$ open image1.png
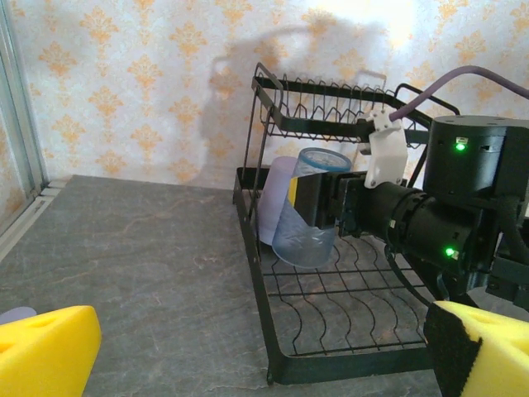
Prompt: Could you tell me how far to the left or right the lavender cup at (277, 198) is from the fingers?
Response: right by 0.7 in

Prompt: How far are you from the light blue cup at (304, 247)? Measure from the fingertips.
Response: 12.6 in

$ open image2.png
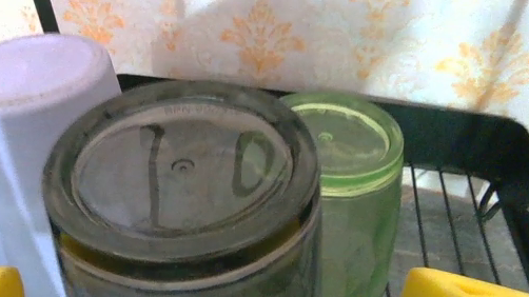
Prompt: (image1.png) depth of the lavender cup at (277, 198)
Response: 19.2 in

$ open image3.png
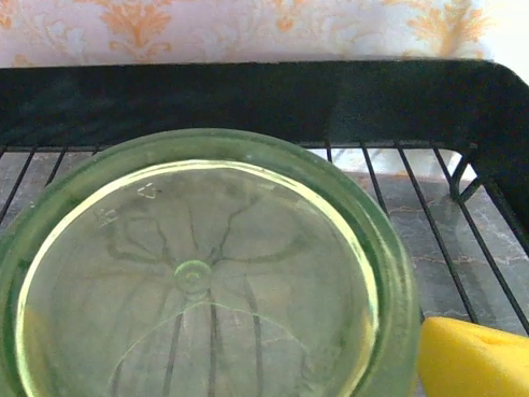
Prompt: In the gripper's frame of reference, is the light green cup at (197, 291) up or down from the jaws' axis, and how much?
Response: up by 0.8 in

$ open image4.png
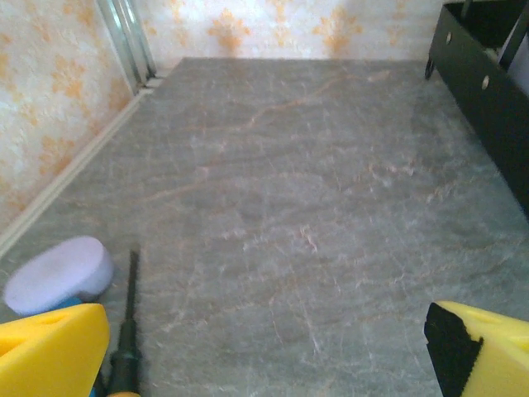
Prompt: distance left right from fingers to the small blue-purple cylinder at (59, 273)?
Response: left by 4.9 in

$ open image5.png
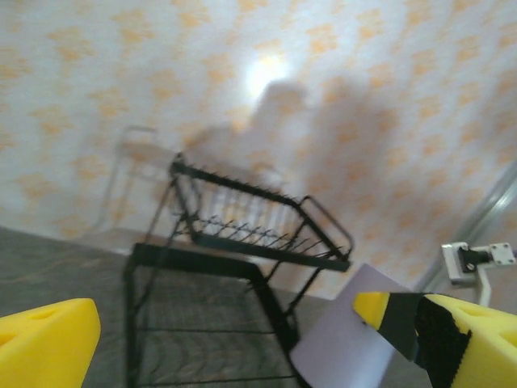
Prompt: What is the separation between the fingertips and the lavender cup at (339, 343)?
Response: 10.0 in

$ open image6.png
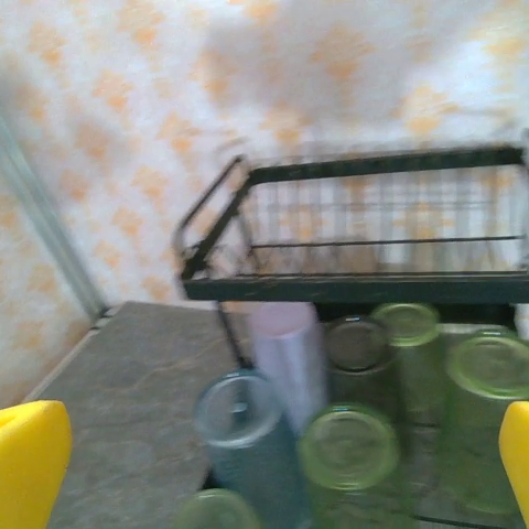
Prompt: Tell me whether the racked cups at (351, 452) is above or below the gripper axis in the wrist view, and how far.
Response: down by 6.2 in

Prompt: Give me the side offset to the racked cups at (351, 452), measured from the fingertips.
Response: right by 1.7 in

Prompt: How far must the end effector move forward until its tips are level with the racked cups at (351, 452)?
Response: 4.9 in

